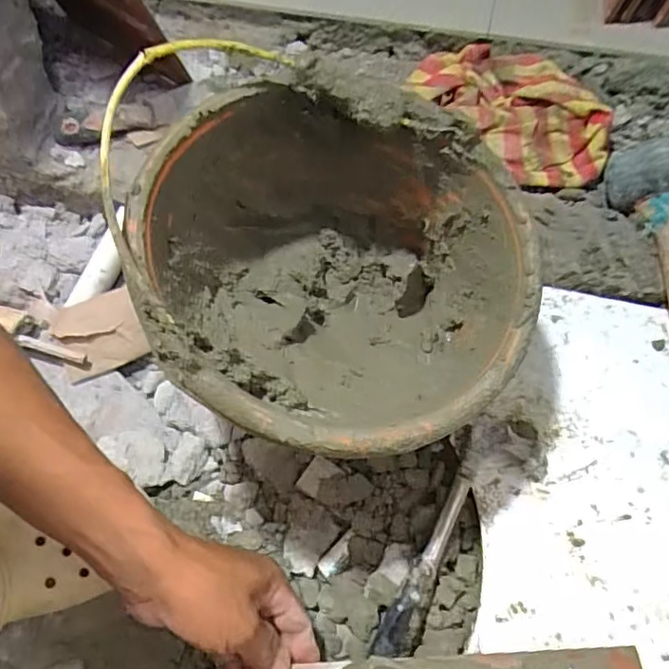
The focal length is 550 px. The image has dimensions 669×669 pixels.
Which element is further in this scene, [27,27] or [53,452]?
[27,27]

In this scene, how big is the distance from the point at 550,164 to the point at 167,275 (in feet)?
1.428

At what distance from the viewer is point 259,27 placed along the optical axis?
28.04 inches

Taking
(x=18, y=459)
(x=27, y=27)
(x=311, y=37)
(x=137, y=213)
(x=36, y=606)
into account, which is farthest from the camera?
(x=311, y=37)

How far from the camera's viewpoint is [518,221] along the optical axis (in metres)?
0.381

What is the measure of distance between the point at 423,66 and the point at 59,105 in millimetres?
435

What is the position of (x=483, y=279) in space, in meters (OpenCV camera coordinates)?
(0.113, -0.042, 0.419)

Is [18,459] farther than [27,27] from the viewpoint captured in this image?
No

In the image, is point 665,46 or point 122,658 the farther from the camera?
point 665,46

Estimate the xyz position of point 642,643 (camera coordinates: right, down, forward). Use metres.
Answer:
(0.212, 0.212, 0.383)

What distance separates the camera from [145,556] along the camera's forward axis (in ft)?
1.073

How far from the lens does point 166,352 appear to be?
0.324m

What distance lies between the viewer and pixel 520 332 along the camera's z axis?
1.154ft

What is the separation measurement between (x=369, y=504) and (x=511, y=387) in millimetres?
160

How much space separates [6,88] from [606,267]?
615mm

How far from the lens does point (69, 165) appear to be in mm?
598

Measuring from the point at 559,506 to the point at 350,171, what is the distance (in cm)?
32.5

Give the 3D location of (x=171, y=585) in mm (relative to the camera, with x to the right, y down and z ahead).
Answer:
(-97, 149, 327)

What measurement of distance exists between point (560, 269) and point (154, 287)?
387 mm

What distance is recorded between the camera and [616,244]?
0.542 meters

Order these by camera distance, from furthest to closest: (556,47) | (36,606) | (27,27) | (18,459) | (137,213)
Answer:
(556,47) > (27,27) > (36,606) > (137,213) > (18,459)

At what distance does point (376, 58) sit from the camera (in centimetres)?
71.8

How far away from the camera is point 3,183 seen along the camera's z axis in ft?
2.065
